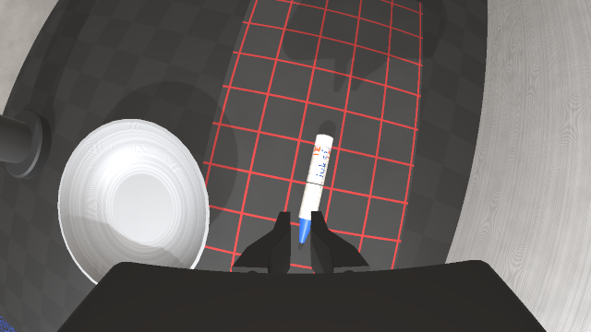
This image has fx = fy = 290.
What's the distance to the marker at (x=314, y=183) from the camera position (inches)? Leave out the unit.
10.6
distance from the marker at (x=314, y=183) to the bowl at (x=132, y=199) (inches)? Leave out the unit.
7.5
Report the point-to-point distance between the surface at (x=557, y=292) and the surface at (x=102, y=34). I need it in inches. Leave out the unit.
33.0
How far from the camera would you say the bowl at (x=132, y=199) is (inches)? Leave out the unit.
10.5
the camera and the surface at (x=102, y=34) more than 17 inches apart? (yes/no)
No.
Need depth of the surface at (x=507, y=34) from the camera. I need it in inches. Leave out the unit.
27.9
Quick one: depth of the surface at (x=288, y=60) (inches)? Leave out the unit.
11.7
